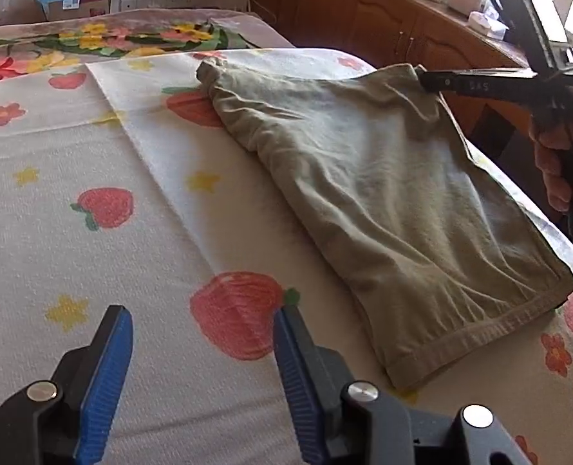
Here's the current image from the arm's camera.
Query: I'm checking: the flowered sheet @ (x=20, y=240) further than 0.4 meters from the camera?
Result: no
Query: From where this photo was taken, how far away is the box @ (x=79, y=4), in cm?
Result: 133.7
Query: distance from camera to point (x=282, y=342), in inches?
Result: 4.1
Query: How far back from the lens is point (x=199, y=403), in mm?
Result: 148
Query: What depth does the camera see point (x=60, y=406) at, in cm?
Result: 6.6
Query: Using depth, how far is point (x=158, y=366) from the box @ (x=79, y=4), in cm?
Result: 177.3
